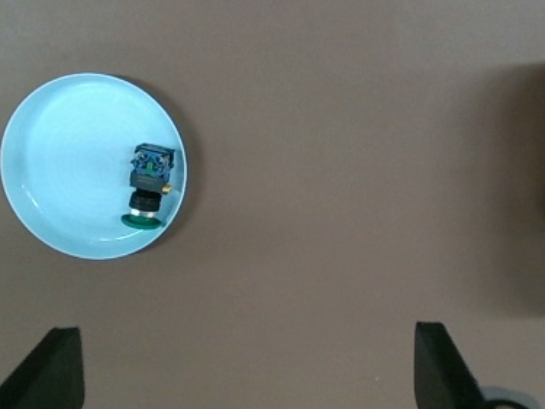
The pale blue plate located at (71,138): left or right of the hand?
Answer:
left
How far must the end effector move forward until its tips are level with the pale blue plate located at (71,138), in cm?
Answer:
39.9 cm
